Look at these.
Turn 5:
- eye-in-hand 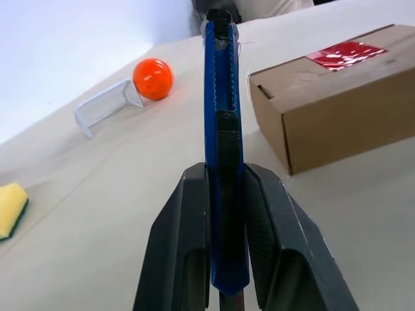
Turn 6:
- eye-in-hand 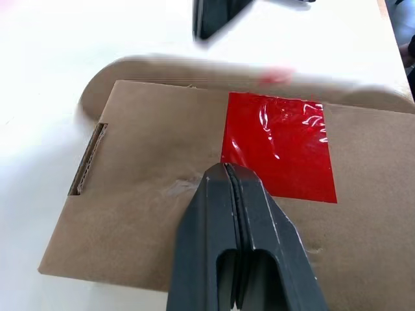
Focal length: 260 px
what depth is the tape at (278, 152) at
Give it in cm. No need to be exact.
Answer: 11 cm
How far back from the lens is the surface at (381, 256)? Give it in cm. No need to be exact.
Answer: 9 cm
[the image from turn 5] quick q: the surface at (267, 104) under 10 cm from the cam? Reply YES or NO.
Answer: NO
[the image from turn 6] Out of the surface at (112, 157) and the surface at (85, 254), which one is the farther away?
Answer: The surface at (112, 157)
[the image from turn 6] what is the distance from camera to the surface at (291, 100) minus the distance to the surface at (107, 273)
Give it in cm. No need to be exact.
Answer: 4 cm
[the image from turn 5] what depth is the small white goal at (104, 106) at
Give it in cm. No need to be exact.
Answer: 43 cm
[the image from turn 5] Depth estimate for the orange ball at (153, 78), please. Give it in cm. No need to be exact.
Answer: 42 cm
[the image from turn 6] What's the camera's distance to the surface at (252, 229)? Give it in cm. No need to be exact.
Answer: 6 cm
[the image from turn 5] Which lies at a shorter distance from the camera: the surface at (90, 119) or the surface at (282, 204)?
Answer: The surface at (282, 204)
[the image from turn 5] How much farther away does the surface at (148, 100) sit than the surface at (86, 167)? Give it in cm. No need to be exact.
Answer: 14 cm
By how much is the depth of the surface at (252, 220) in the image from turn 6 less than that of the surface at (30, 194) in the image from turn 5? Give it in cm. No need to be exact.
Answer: 28 cm
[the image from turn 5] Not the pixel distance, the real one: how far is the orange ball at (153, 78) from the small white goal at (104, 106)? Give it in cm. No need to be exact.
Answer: 10 cm
